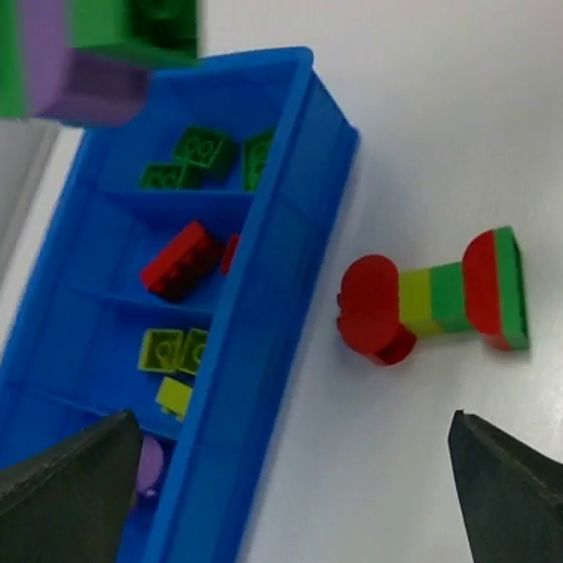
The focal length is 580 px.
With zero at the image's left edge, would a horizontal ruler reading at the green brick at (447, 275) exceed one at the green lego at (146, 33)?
yes
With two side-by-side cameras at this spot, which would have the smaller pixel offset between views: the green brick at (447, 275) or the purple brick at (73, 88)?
the green brick
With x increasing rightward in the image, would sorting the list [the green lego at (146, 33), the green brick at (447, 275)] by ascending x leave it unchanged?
yes
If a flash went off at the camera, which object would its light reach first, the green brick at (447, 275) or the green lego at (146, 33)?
the green lego
